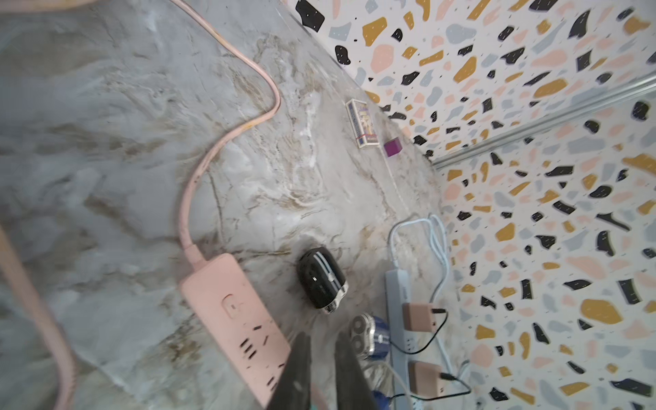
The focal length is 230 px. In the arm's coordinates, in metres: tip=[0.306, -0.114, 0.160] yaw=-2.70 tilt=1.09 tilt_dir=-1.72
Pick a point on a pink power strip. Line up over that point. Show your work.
Pink power strip: pixel (222, 296)
Going straight down, the gripper lands at: (207, 327)
Error right in the image ≈ 0.008 m
Error up in the image ≈ 0.021 m
Image right, in the arm's axes = (cos(yaw), sin(yaw)) = (cos(-2.70), sin(-2.70)) = (-0.904, -0.427)
Image up, in the arm's axes = (-sin(yaw), cos(yaw)) = (0.427, -0.904)
Move = error right * image right + error up * image up = 0.008 * (-0.904, -0.427) + 0.021 * (0.427, -0.904) = (0.002, -0.022) m
New position = tip + move = (0.306, -0.114) + (0.002, -0.022) = (0.308, -0.136) m
Distance to move = sqrt(0.002^2 + (-0.022)^2) = 0.022 m
Lined up before moving (within 0.02 m)? 0.022 >= 0.02, so no
